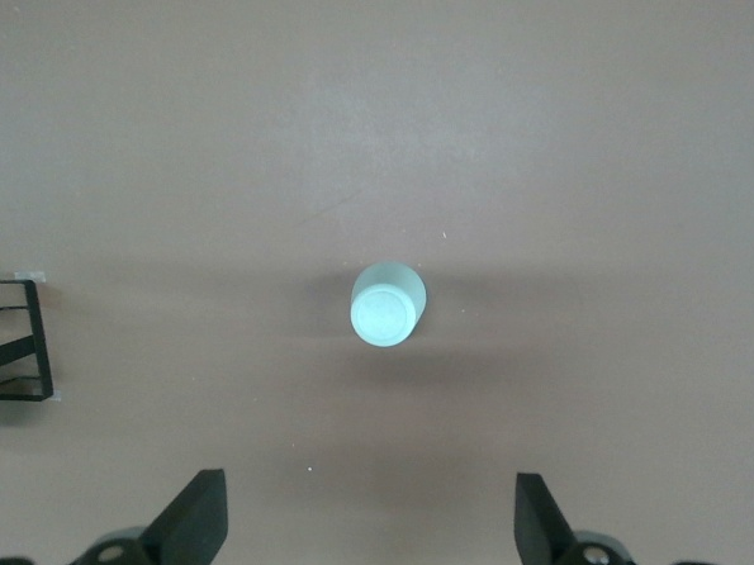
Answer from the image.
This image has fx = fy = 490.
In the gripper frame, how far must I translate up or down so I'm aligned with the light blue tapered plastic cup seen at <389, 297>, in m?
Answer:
0.038 metres up.
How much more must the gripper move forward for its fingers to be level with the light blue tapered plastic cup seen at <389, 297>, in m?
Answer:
~0.260 metres.
